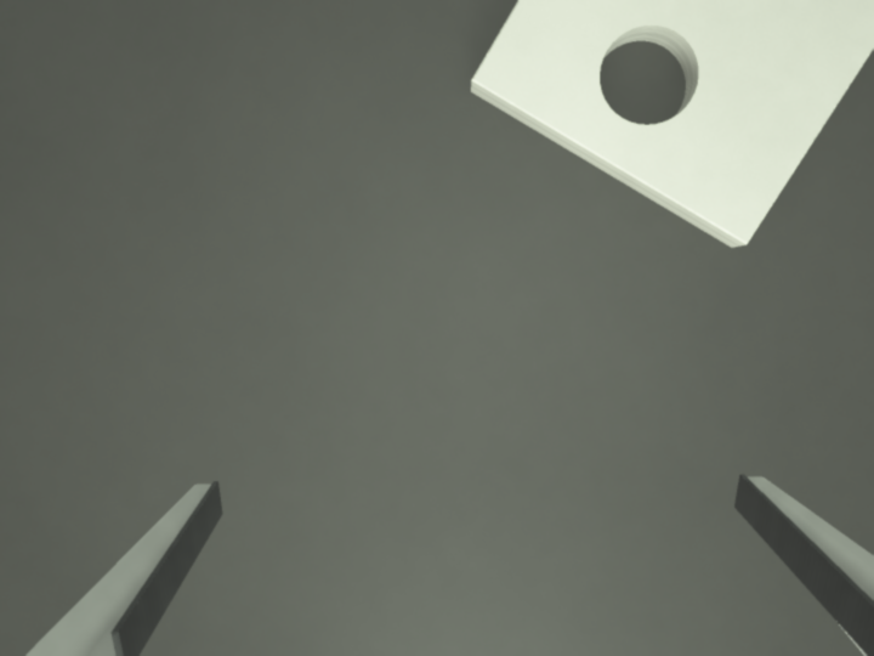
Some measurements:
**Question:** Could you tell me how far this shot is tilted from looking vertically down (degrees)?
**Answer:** 4

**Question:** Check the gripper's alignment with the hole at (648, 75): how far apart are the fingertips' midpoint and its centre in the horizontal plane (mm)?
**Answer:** 112

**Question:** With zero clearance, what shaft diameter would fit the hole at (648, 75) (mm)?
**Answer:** 27

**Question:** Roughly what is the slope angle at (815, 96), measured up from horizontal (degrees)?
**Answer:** 0

